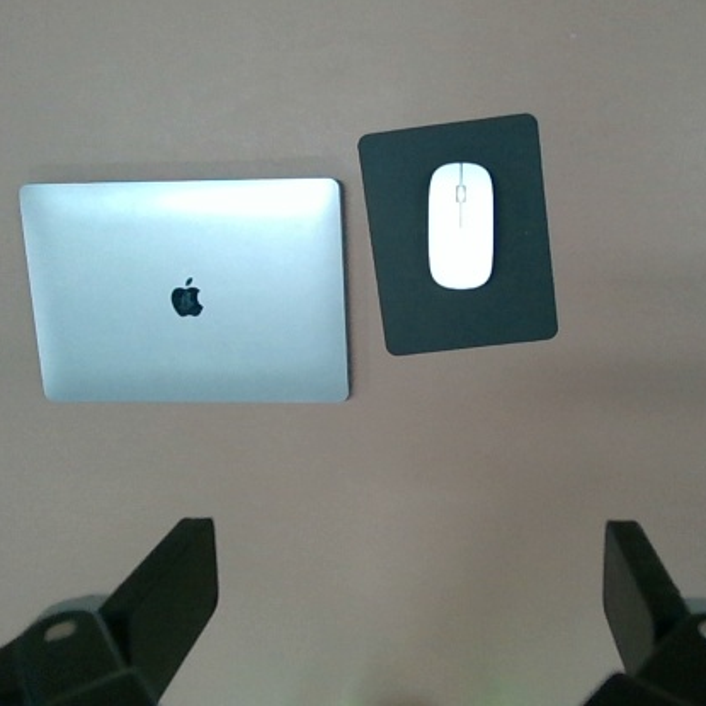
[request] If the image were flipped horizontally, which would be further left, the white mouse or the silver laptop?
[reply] the white mouse
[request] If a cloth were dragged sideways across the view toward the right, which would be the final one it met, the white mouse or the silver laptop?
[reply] the white mouse
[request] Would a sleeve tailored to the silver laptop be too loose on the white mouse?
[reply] yes
